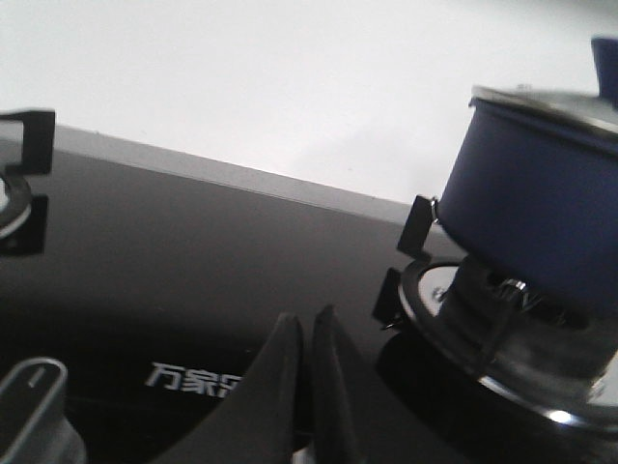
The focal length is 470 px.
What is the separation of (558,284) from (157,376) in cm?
20.5

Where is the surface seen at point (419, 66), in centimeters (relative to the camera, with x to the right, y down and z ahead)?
(12.2, -16.3, 53.1)

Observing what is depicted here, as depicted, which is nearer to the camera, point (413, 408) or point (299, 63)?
point (413, 408)

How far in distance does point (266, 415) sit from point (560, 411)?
0.249 m

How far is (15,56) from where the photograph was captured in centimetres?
49.3

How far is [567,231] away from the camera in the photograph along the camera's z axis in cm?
24.2

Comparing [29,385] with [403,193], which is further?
[403,193]

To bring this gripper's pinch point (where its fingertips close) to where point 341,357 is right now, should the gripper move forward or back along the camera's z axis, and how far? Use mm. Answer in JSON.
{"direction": "back", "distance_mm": 24}

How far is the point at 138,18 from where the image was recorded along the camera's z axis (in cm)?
49.0

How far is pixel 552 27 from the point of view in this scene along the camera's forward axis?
530 millimetres

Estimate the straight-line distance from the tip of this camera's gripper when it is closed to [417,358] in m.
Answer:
0.194

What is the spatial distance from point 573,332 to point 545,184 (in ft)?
0.310

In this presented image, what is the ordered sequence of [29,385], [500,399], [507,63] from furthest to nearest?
[507,63]
[500,399]
[29,385]

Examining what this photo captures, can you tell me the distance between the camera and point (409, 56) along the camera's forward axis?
527mm

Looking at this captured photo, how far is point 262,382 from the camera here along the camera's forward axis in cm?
8.2

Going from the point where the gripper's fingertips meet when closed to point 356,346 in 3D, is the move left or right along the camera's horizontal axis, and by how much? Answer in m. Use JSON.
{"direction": "right", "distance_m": 0.029}

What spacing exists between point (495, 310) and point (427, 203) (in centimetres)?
10.6

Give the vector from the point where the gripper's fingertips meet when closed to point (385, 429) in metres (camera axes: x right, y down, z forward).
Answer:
(0.012, -0.001, -0.046)

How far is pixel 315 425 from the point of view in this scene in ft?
0.345

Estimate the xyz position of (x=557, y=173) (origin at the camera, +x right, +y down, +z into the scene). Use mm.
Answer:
(125, -20, 241)

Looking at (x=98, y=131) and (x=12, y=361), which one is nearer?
(x=12, y=361)

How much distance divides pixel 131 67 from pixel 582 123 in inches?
17.14

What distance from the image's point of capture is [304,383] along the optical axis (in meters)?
0.215

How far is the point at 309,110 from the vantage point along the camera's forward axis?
0.538 m

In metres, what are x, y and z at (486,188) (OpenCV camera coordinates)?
(0.101, -0.014, 0.275)

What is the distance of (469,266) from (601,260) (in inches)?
3.76

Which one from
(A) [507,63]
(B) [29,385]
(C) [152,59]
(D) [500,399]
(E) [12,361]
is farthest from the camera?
(A) [507,63]
